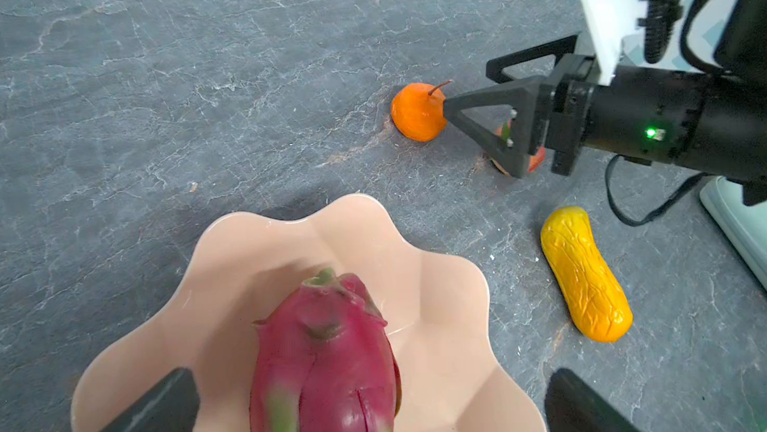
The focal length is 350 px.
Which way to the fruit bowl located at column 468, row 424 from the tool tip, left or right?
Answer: right
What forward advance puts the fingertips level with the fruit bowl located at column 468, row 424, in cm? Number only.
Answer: 8.3
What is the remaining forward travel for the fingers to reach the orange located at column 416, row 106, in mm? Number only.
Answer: 290
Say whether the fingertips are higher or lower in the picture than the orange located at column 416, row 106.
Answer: lower
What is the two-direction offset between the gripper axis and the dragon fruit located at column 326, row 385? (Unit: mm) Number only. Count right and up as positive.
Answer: [-19, -69]
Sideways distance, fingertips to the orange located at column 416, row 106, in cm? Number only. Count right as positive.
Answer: 5.3
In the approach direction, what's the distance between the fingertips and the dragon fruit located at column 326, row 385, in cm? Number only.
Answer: 5.2
